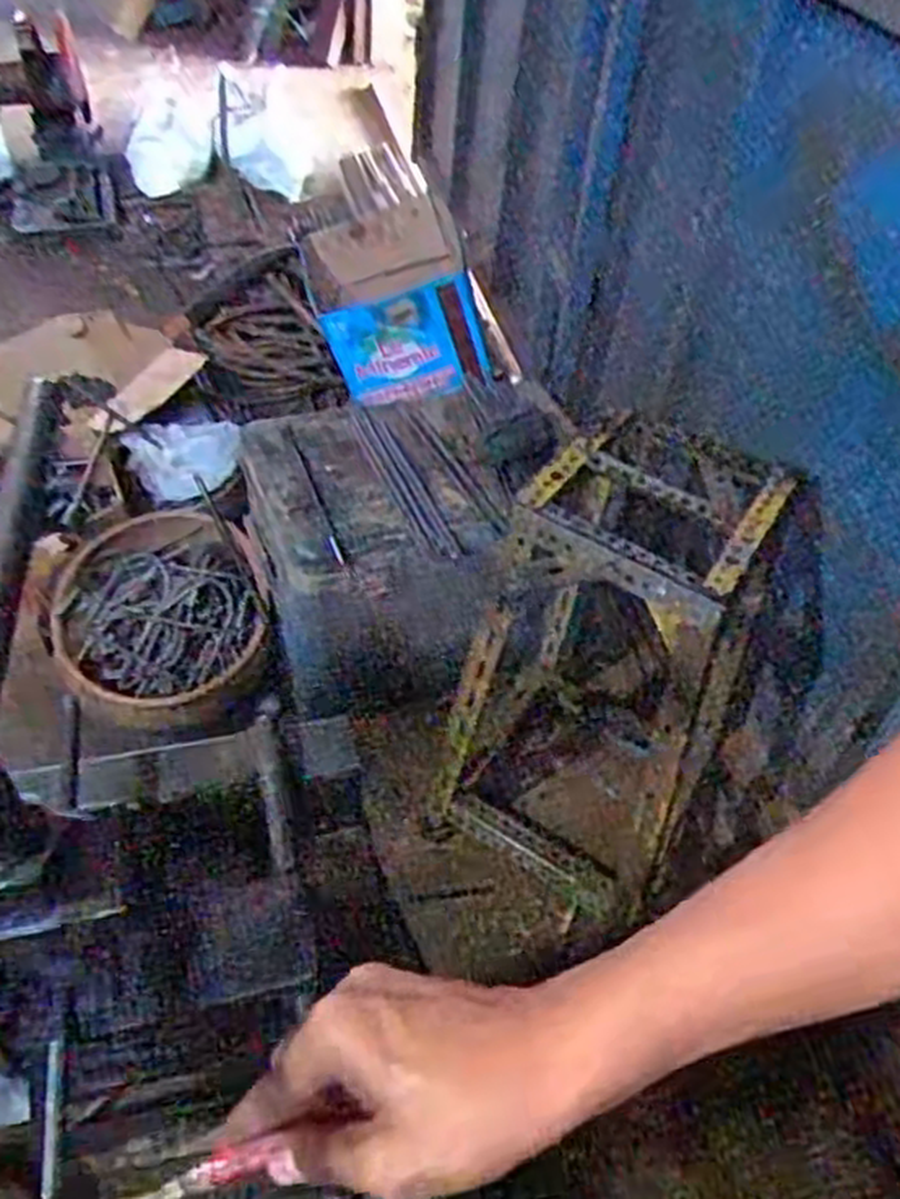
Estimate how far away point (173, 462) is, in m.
1.617
